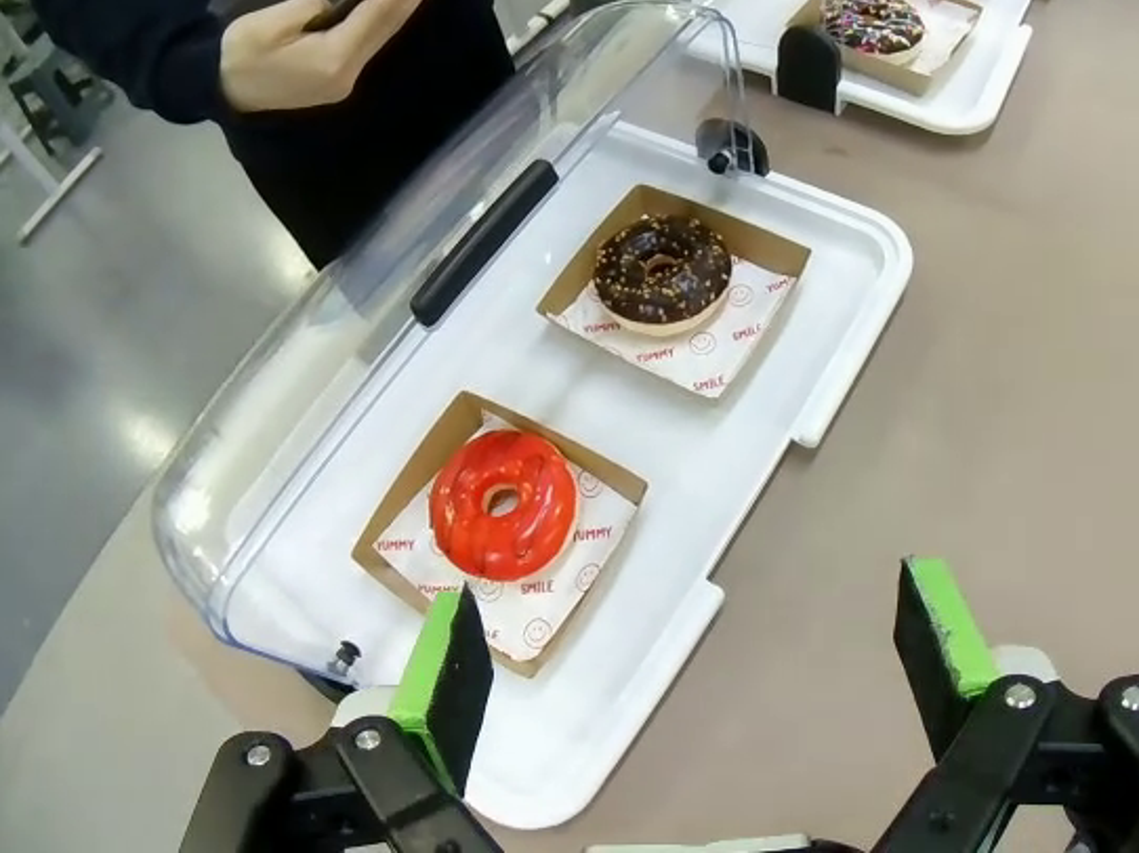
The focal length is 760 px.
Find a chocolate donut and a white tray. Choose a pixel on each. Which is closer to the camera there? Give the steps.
Chocolate donut: at (665, 269), depth ≈ 49.9 cm
White tray: at (557, 732), depth ≈ 38.8 cm
Depths: 38.8 < 49.9
Closer: white tray
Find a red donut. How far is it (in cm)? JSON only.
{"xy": [492, 547], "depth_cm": 41.3}
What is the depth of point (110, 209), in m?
2.155
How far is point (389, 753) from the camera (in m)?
0.087
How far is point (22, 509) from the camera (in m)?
1.576
